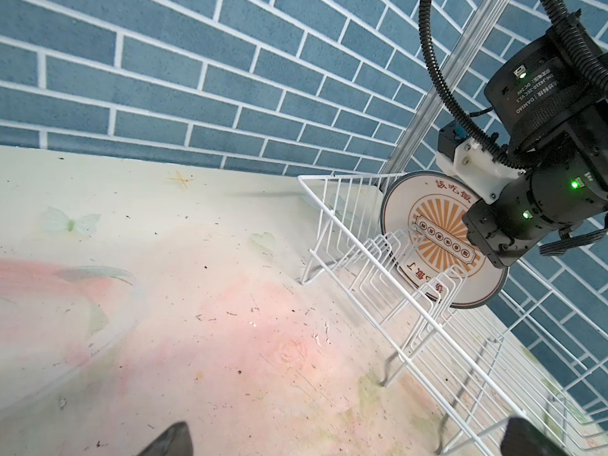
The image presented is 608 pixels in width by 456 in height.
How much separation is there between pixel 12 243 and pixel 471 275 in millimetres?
481

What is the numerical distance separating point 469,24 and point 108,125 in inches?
25.73

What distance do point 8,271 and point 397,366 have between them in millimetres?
371

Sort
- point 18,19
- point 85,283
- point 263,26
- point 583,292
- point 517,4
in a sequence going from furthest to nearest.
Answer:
point 517,4
point 583,292
point 263,26
point 18,19
point 85,283

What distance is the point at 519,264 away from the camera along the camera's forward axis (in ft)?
1.86

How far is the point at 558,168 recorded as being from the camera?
20.2cm

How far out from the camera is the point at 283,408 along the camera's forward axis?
27.6 cm

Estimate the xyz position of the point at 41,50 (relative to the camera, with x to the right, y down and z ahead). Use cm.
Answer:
(-25.6, -16.4, 37.1)

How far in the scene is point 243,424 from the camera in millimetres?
255

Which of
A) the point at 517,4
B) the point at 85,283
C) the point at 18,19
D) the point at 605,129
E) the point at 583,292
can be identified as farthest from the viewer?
the point at 517,4

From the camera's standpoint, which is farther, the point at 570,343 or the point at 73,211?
the point at 570,343

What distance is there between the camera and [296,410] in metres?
0.28

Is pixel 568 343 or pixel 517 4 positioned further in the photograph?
pixel 517 4

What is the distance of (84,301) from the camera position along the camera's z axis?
285mm

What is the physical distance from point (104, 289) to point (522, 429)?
1.053 feet

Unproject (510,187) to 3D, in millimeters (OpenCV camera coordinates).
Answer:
(182, -33, 259)

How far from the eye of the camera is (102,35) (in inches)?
15.11

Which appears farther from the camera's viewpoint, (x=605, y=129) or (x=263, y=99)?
(x=263, y=99)

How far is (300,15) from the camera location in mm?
461

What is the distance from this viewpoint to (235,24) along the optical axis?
43.2 cm

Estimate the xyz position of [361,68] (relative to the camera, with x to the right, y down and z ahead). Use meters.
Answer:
(0.105, -0.257, 0.566)

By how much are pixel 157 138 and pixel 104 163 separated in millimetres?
81

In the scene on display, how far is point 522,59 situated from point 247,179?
399 millimetres
